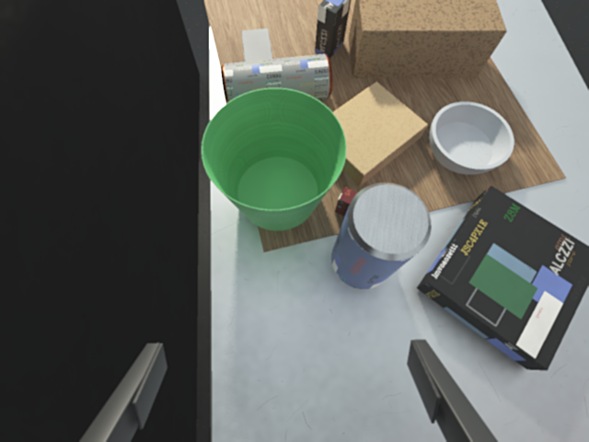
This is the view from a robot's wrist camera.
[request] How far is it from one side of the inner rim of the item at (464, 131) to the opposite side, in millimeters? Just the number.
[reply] 87
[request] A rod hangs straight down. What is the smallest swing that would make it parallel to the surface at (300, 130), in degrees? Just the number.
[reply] 11
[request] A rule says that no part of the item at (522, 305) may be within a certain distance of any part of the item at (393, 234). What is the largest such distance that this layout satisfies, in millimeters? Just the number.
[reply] 32
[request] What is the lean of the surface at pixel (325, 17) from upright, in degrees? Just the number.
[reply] 0
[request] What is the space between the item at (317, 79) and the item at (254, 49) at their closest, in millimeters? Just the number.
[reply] 32
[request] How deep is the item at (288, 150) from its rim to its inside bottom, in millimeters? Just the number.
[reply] 94
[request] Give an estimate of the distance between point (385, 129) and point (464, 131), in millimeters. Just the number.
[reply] 113
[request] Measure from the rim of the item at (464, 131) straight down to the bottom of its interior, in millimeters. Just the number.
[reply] 25
